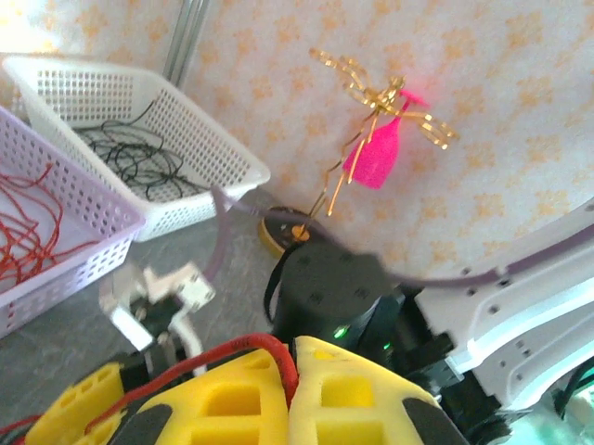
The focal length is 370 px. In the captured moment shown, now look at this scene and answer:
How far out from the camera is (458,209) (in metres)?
0.675

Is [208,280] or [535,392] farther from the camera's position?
[208,280]

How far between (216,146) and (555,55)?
55.2cm

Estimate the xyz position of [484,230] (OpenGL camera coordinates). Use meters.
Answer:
(0.356, -0.013, -0.671)

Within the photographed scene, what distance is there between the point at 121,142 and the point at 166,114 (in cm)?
10.2

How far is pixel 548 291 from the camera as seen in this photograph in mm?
240

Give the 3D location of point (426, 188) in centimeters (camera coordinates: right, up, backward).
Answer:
(25.2, 6.5, -68.6)

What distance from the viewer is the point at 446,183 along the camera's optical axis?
667 mm

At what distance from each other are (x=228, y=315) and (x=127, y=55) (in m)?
0.547

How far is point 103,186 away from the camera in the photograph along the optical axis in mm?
435

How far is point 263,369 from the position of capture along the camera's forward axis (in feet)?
0.244

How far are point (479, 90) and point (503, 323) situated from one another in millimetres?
484

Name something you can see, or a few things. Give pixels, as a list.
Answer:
- red cable [264,345]

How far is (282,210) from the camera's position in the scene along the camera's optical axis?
0.738 m

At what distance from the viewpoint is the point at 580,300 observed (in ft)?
0.815

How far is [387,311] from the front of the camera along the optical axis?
21.3 cm

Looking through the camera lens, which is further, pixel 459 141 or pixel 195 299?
pixel 459 141

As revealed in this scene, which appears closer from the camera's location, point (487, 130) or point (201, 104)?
point (487, 130)
